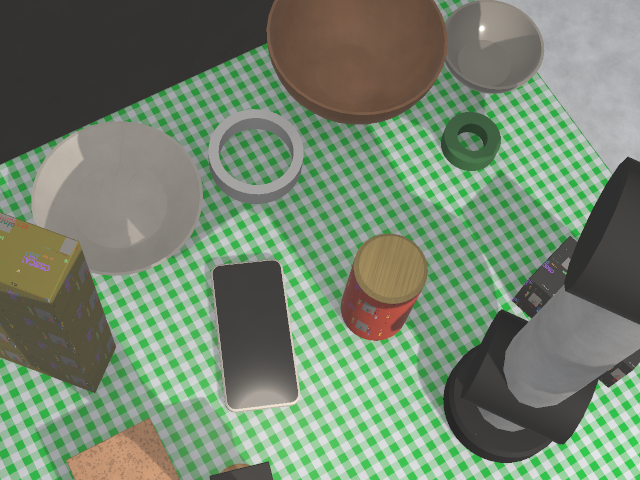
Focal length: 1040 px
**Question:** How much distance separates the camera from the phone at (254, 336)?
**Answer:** Roughly 0.998 metres from the viewpoint.

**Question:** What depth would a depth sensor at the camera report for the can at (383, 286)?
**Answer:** It's roughly 0.906 metres from the lens.

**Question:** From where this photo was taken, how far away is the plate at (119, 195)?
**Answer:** The plate at (119, 195) sits about 1.046 metres away.

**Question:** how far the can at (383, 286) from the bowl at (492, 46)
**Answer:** Looks like 0.377 metres.

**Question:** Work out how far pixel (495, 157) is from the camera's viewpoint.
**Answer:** The camera is 1.102 metres from pixel (495, 157).

